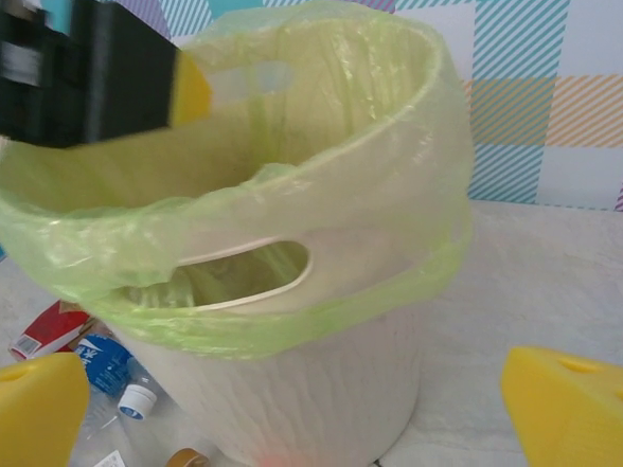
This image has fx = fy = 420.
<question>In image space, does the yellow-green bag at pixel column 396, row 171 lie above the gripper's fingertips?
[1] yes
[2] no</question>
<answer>1</answer>
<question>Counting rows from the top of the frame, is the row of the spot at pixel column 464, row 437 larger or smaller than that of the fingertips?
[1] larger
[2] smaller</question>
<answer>1</answer>
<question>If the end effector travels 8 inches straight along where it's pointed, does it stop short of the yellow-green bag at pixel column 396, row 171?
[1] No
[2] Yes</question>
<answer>1</answer>
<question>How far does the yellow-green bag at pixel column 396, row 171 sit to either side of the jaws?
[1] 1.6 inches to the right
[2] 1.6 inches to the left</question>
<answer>1</answer>
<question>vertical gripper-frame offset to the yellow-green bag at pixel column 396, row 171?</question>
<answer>0.7 inches up</answer>
